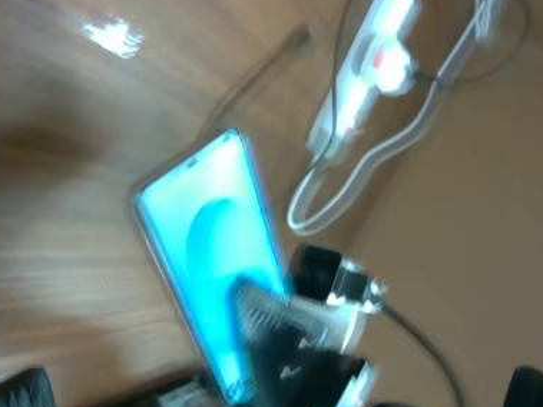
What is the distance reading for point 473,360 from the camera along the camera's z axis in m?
0.841

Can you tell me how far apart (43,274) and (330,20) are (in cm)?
33.6

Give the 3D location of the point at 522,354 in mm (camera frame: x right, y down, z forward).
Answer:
(450, 271, 805)

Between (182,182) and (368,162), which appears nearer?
(182,182)

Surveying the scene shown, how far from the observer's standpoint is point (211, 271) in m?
0.246

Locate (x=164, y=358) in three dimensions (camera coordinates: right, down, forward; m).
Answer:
(-0.131, 0.189, 0.560)

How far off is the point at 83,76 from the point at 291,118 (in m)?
0.255

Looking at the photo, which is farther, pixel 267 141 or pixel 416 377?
pixel 416 377

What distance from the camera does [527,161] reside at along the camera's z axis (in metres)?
0.835

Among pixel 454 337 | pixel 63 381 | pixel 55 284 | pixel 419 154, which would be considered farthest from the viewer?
pixel 419 154

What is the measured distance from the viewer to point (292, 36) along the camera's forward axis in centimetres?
41.9

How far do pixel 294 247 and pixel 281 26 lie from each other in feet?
1.242

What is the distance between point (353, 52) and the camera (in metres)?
0.515

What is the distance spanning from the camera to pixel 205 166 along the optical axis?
24.1 centimetres

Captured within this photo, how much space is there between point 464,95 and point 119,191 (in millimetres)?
754

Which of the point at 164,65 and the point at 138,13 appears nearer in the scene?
the point at 138,13

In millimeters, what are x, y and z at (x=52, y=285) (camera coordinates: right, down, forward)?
(-162, 61, 344)

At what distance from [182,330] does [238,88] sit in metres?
0.307

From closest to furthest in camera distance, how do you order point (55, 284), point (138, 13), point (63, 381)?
point (138, 13), point (55, 284), point (63, 381)

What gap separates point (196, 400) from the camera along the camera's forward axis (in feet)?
1.953

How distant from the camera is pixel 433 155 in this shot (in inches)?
35.78

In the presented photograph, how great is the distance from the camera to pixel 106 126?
0.308 metres

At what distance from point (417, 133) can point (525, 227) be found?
26.4cm
